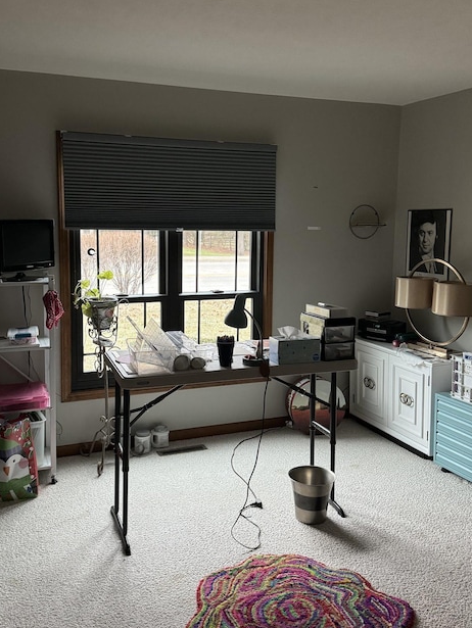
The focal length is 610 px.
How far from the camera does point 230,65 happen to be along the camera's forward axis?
12.8 ft

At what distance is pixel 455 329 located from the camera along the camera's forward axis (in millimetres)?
4823

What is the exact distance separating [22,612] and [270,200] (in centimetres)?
328

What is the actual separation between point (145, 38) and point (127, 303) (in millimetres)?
1989

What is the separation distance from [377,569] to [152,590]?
1114 mm

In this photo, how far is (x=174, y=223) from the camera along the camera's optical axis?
454 centimetres

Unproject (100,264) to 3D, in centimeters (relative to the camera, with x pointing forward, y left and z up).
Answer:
(451, 100, 36)

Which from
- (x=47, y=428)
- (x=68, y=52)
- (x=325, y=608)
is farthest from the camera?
(x=47, y=428)

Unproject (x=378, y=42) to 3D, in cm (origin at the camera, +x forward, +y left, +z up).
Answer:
(334, -79, 150)

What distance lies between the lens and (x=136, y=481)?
13.5ft

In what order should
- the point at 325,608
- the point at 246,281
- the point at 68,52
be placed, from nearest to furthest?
the point at 325,608, the point at 68,52, the point at 246,281

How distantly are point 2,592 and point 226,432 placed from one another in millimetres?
2352

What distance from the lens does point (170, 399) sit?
15.7ft

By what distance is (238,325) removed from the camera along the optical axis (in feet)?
10.7

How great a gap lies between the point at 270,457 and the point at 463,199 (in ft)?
7.98

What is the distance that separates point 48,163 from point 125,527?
243 cm

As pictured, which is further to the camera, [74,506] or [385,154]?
[385,154]

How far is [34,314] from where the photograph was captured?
14.0ft

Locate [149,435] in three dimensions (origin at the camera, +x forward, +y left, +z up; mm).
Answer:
(4598, 642, -901)

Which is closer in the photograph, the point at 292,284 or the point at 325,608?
the point at 325,608

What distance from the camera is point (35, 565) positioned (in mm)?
3138

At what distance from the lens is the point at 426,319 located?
16.7 ft
